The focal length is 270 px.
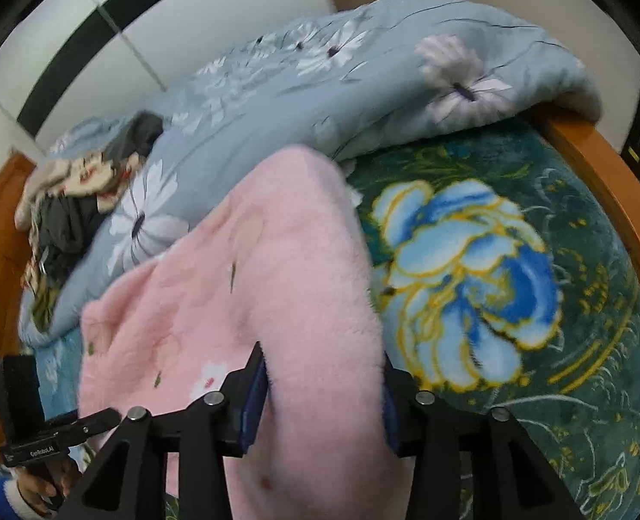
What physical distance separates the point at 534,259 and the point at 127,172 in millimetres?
604

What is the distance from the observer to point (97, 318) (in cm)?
17.4

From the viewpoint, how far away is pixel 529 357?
0.14m

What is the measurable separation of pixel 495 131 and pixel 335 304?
0.31 m

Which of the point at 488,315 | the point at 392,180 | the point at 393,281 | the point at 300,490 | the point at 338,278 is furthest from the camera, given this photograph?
the point at 392,180

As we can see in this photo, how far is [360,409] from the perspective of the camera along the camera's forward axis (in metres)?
0.08

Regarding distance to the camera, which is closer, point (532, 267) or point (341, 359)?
point (341, 359)

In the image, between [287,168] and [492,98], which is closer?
[287,168]

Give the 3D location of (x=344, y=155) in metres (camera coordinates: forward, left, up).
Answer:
(0.262, -0.025, 0.110)

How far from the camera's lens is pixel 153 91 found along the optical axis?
3.628 ft

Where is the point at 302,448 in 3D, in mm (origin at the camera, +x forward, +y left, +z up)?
(76, 6, -66)

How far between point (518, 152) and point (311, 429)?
33.0 cm

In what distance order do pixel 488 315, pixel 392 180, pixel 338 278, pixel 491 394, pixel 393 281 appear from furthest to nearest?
pixel 392 180
pixel 393 281
pixel 488 315
pixel 491 394
pixel 338 278

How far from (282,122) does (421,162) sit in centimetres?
14.9

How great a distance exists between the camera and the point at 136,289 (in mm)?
190

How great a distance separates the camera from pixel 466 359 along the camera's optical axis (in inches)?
6.14

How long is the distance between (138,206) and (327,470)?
41.4 centimetres

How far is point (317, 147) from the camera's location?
241 millimetres

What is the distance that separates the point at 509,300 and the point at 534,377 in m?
0.06

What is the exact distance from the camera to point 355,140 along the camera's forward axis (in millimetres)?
248

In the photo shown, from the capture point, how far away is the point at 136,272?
0.19 m

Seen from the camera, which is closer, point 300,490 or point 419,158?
point 300,490

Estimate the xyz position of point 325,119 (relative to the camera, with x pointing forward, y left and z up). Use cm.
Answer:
(22.7, -0.6, 13.4)
